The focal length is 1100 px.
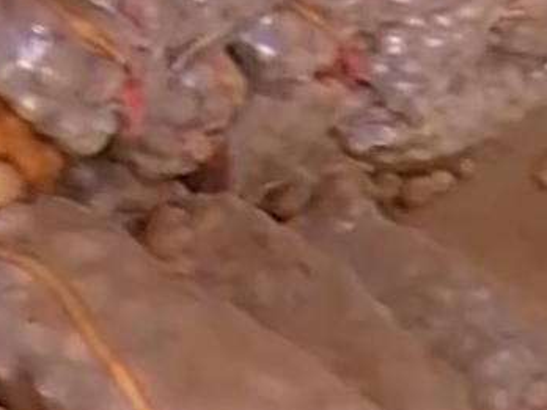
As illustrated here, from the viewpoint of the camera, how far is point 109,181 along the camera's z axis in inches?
68.05

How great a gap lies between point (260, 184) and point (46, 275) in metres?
0.549

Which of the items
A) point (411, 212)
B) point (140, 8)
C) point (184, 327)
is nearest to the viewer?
point (184, 327)

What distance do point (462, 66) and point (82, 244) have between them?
1.192m

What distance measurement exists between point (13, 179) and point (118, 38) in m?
0.237

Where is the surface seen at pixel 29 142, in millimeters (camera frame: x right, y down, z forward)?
(-332, -85, 1471)

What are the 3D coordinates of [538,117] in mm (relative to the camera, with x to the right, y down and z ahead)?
(564, -188, 2387)

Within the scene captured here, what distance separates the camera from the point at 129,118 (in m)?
1.524

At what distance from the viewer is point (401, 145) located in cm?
217.4

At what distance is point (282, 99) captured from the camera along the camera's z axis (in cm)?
189.2

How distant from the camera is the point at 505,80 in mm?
2405

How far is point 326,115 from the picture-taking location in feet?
6.925

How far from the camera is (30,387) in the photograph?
1.304 meters

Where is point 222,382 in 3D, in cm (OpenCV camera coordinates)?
(-5.8, 20.3, 125.3)

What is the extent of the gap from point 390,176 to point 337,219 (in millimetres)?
321

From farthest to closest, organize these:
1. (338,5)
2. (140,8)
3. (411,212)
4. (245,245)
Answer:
(411,212)
(338,5)
(245,245)
(140,8)

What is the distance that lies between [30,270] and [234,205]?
477 mm

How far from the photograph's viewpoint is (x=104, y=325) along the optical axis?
4.249 feet

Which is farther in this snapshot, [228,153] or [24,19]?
[228,153]

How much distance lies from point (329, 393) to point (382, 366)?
0.275m

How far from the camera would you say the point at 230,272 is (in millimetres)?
1585

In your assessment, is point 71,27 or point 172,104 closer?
point 71,27

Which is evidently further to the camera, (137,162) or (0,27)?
(137,162)
